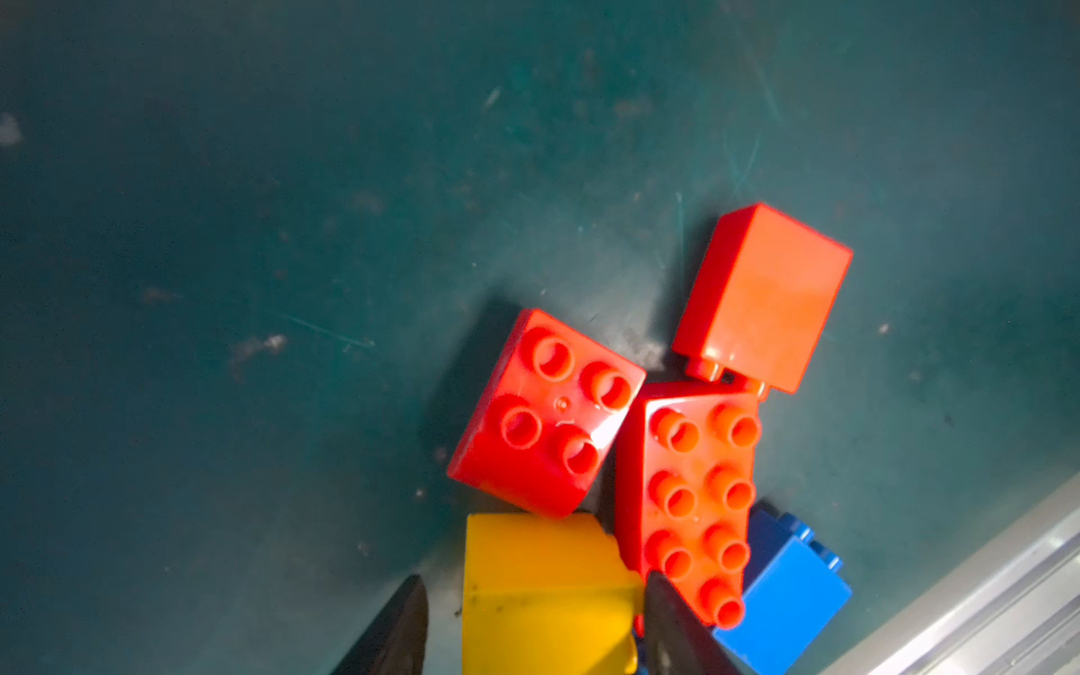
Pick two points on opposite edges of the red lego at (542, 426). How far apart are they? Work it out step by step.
Real size ≈ 4.2 cm
Endpoints: (507, 500), (586, 337)
Apparent size = √((586 − 507)² + (500 − 337)²) = 181 px
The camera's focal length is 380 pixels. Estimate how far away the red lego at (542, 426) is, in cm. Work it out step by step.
Depth = focal length × real size ÷ apparent size = 380 × 4.2 ÷ 181 = 8.8 cm
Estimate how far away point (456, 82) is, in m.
0.092
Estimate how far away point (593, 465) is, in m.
0.091
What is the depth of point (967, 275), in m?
0.126
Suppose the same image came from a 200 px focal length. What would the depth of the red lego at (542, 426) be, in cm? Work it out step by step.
Depth = focal length × real size ÷ apparent size = 200 × 4.2 ÷ 181 = 4.6 cm
